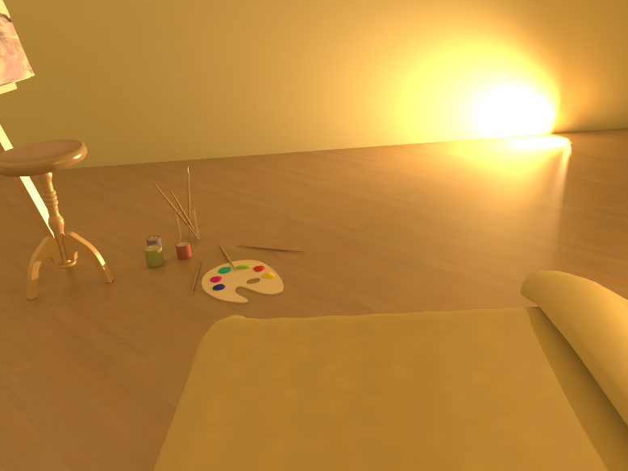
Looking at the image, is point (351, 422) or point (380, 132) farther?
point (380, 132)

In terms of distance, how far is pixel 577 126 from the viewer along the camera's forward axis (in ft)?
13.8

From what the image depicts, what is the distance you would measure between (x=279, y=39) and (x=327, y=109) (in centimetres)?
49

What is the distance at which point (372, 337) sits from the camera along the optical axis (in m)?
1.47

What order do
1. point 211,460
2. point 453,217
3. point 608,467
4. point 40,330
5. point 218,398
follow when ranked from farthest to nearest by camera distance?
point 453,217, point 40,330, point 218,398, point 211,460, point 608,467

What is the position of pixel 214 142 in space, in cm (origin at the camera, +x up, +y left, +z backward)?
(57, 61, -435)

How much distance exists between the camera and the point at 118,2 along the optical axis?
4.06 m

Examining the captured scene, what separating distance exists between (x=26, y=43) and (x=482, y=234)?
291cm

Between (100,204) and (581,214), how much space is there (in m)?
2.36

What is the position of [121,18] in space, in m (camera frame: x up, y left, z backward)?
(1.25, 1.11, -4.09)

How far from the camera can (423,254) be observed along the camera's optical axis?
9.28ft

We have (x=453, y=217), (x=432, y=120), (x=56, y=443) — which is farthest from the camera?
(x=432, y=120)

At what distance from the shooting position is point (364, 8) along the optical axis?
158 inches

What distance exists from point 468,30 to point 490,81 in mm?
316

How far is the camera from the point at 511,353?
138 centimetres

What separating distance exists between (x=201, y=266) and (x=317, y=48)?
176 centimetres

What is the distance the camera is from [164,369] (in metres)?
2.20

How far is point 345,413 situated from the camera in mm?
1245

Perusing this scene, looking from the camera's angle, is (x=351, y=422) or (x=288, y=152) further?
(x=288, y=152)

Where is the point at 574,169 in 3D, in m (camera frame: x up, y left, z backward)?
(0.33, -1.29, -3.61)

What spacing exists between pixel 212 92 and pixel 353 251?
1.78 metres

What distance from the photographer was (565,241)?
2831 mm
